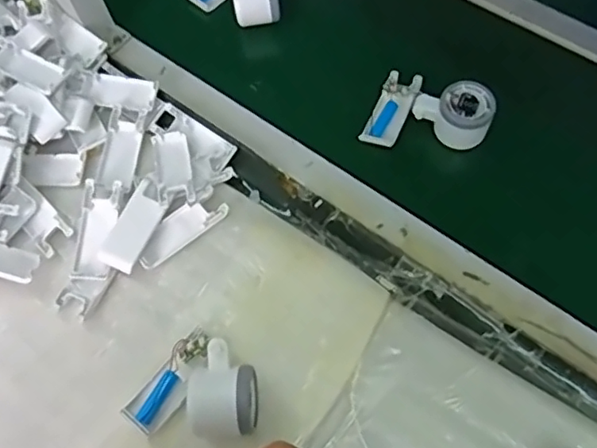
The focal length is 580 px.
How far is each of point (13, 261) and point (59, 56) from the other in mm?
258

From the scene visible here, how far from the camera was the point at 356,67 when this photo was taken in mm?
749

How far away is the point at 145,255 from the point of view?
0.603 metres

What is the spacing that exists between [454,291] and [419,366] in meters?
0.088

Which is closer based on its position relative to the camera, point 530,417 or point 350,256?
point 530,417

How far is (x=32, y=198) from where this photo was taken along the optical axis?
0.635 metres

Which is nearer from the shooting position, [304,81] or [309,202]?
[309,202]

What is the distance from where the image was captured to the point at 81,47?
713 millimetres

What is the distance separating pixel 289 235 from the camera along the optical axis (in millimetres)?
608

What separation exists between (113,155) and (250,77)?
0.206 m

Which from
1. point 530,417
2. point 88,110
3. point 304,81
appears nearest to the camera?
point 530,417

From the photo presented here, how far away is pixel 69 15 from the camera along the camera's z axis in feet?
2.358

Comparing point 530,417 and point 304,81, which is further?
point 304,81

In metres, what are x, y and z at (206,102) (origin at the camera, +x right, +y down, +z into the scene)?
(-0.110, -0.146, 0.699)

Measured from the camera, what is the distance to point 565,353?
21.32 inches

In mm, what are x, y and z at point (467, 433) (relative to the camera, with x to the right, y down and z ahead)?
(152, 187, 519)

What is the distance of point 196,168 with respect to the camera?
25.19 inches

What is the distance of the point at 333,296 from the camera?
22.62 inches

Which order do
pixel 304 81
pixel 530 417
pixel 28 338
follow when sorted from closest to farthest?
pixel 530 417, pixel 28 338, pixel 304 81

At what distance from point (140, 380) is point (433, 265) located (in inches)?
12.08

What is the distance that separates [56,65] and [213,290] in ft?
1.072

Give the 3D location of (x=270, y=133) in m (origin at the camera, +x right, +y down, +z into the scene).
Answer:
(-0.033, -0.104, 0.676)

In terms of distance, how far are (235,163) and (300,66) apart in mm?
188
